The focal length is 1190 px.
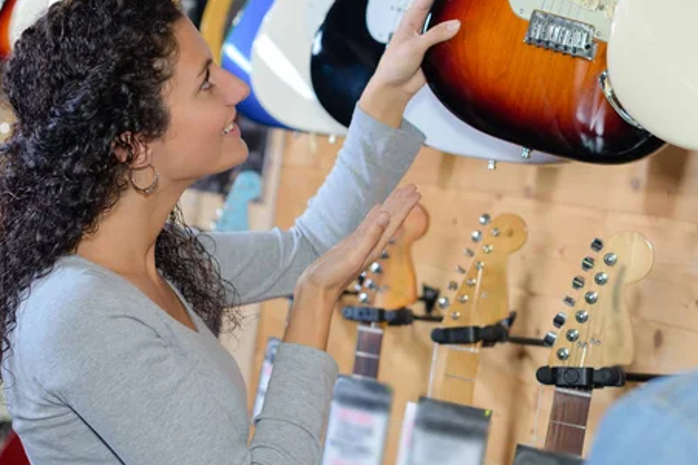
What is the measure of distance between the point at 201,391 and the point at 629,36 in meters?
0.57

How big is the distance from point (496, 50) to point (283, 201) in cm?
115

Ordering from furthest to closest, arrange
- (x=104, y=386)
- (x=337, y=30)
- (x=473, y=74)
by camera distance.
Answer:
(x=337, y=30)
(x=473, y=74)
(x=104, y=386)

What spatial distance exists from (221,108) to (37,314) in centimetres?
32

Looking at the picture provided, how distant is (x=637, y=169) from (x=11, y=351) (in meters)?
0.90

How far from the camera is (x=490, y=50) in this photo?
4.69 ft

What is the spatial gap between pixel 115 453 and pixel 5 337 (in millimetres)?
188

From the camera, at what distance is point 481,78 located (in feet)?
4.72

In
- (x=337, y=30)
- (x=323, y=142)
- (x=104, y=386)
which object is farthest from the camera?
(x=323, y=142)

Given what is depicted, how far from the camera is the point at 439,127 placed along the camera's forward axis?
1619 mm

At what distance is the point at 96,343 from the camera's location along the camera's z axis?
1174 millimetres

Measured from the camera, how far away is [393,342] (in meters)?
2.15

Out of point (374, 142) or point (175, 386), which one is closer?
point (175, 386)

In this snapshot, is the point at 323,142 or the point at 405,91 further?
the point at 323,142

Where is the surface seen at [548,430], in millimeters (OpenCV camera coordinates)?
(248, 245, 1480)

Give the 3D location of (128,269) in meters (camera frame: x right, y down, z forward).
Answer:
(-0.25, 0.04, 1.35)

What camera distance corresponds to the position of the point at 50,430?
4.03 feet

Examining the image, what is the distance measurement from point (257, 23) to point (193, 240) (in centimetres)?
59

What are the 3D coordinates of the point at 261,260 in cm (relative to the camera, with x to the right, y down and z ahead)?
(-12, 4, 162)

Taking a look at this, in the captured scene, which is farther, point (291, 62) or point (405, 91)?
point (291, 62)

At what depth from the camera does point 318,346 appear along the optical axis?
1.26 meters

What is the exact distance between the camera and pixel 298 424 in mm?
1226

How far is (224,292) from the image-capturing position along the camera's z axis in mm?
1582
